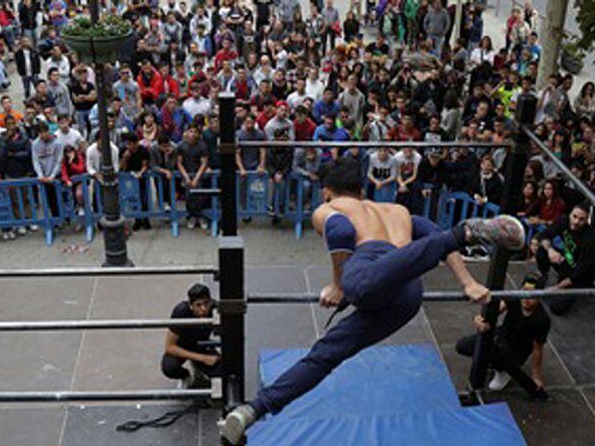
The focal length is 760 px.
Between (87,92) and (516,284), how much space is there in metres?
8.19

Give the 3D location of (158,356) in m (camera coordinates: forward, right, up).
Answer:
(7.28, -1.33, -1.27)

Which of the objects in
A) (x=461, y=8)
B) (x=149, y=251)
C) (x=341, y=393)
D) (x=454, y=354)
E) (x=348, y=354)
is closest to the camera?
(x=348, y=354)

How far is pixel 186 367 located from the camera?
6567 millimetres

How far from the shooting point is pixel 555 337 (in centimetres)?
753

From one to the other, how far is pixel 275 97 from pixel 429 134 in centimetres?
338

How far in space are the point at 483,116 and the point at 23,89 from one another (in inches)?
410

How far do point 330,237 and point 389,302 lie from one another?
1.44 ft

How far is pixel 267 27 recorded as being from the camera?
18657mm

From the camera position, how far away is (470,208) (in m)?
10.1

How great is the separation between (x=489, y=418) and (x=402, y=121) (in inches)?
236

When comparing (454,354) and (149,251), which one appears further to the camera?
(149,251)

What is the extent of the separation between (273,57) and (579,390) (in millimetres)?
11018

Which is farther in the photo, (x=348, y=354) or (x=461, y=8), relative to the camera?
(x=461, y=8)

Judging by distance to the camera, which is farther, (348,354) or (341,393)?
(341,393)

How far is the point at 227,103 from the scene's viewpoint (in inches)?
213

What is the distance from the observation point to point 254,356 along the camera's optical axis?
7168mm

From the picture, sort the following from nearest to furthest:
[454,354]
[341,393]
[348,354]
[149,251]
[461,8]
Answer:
[348,354], [341,393], [454,354], [149,251], [461,8]

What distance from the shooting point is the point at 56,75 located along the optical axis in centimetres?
1277

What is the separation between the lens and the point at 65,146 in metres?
10.3

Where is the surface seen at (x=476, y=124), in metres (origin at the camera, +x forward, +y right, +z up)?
(10.94, 2.56, 1.41)

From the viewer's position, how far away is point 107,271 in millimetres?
3672

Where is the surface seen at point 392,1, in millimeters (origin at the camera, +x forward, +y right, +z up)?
(21467, 2681, 6228)
